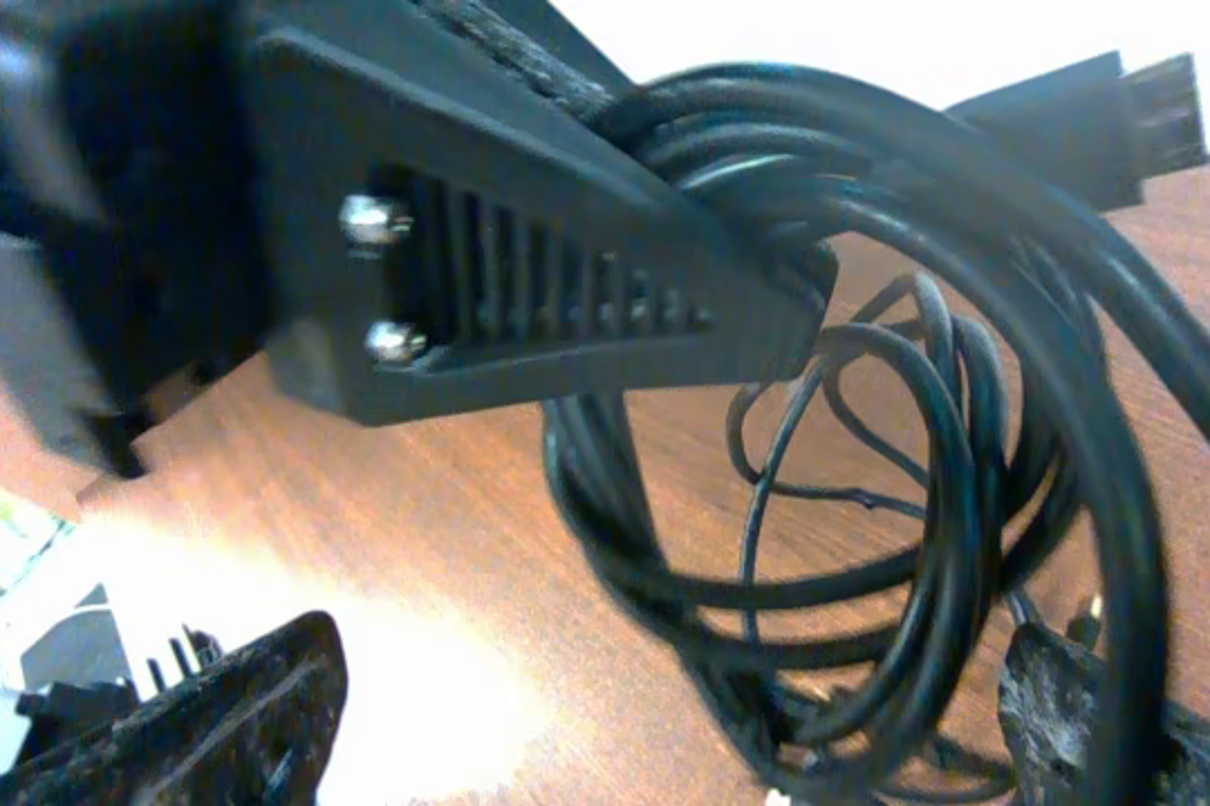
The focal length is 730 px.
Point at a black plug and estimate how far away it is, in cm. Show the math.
Position in the image: (1096, 124)
Edges: (1065, 67), (1112, 209)
Span in pixels = sqrt((1112 - 1065)**2 + (209 - 67)**2) = 150 px
Actual span ~ 1.6 cm
Depth = focal length * actual span / span in pixels = 730 * 1.6 / 150 = 7.8 cm
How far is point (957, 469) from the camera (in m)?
0.104
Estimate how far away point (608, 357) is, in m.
0.109
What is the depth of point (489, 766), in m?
0.430
